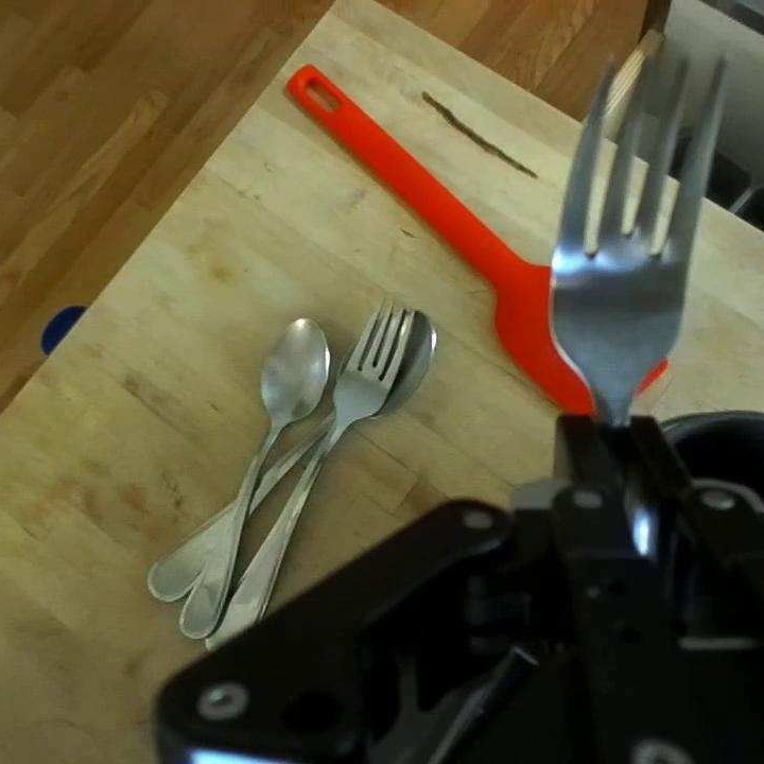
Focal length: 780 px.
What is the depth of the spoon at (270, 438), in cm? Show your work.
Real span: about 16.7 cm
Edge pixels: (194, 638), (315, 322)
Apparent span = sqrt((315 - 194)^2 + (638 - 322)^2) = 338 px
Distance = focal length * real span / apparent span = 780 * 16.7 / 338 = 38.5 cm
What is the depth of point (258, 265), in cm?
42.5
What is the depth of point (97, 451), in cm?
41.0
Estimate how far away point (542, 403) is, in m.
0.398
